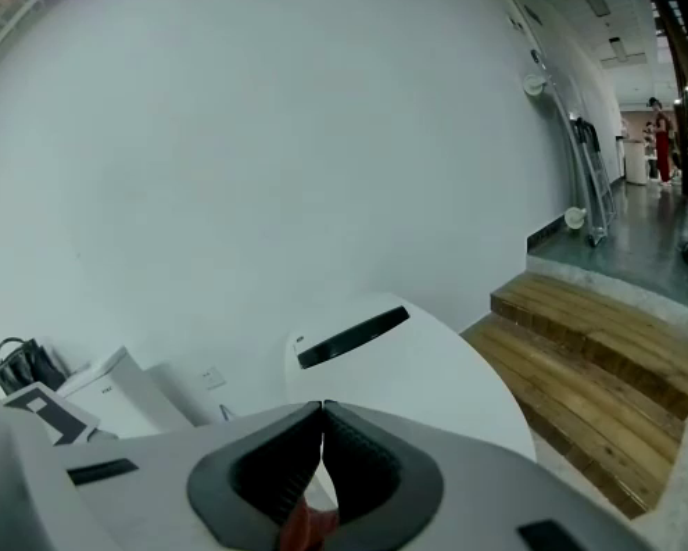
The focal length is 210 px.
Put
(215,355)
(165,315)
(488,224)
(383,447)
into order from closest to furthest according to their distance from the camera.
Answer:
(383,447) → (165,315) → (215,355) → (488,224)

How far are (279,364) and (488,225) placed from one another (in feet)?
3.429

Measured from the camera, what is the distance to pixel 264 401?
26.88 inches

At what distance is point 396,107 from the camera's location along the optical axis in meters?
0.628

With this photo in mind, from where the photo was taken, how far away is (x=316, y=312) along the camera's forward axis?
675mm

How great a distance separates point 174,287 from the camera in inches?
20.43

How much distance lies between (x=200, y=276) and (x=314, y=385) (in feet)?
1.493

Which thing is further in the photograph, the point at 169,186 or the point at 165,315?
the point at 165,315

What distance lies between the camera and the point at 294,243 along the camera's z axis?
615mm

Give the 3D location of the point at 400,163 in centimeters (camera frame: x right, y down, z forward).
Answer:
(19.3, -38.3, 67.1)

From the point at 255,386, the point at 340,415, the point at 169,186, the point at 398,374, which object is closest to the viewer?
the point at 340,415

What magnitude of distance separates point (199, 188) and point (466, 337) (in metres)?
1.187

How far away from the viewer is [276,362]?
2.192ft

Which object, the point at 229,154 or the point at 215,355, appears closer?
the point at 229,154

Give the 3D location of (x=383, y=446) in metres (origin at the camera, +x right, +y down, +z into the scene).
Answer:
(0.015, 0.057, 0.058)

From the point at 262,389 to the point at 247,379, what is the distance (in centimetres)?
7.2

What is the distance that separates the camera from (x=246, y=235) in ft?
1.856

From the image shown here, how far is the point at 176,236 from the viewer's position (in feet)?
1.636

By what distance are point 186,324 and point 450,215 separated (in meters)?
1.014

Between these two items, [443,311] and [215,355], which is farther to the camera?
[443,311]

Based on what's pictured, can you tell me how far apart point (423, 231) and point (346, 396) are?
2.030 ft

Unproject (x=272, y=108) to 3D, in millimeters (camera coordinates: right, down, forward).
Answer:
(-199, -498, 517)

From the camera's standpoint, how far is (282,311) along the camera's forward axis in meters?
0.641
